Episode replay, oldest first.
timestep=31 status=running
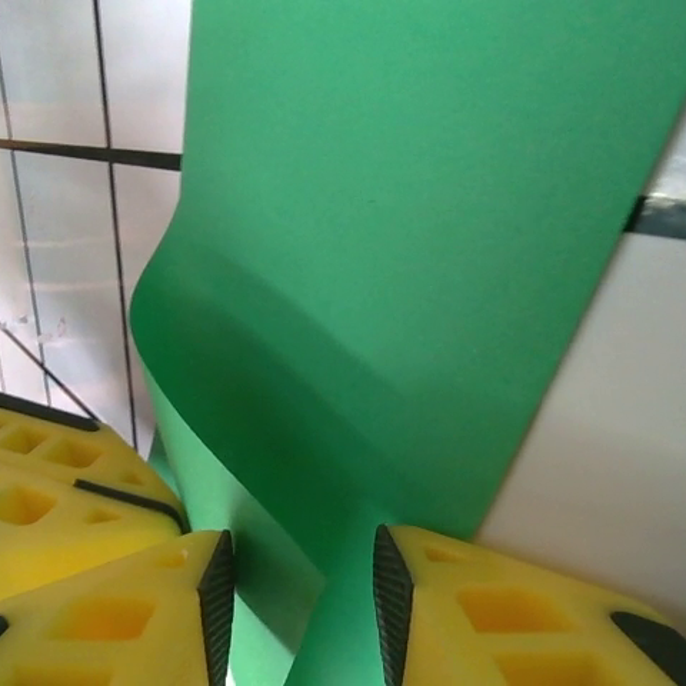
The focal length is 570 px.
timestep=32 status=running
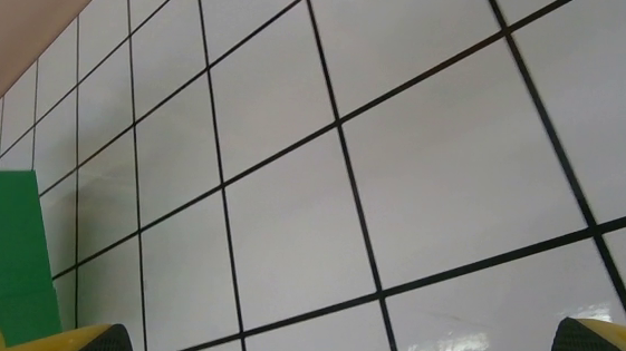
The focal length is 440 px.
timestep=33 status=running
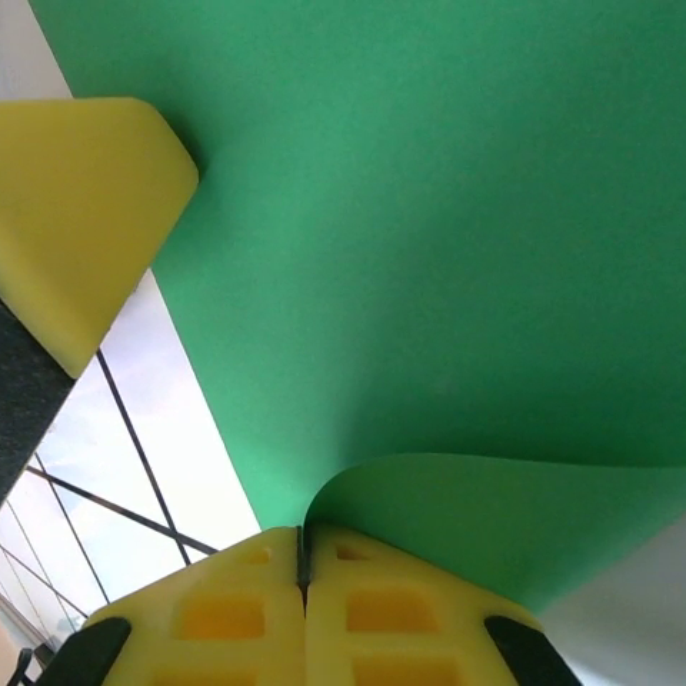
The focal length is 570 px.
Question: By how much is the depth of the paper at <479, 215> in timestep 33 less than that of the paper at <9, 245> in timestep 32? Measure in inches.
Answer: 9.8 inches

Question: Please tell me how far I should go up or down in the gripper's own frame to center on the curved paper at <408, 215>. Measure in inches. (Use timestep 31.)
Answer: up 2.1 inches

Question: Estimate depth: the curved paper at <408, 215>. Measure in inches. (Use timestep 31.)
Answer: 3.3 inches

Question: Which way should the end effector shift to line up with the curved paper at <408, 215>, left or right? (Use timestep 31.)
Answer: right

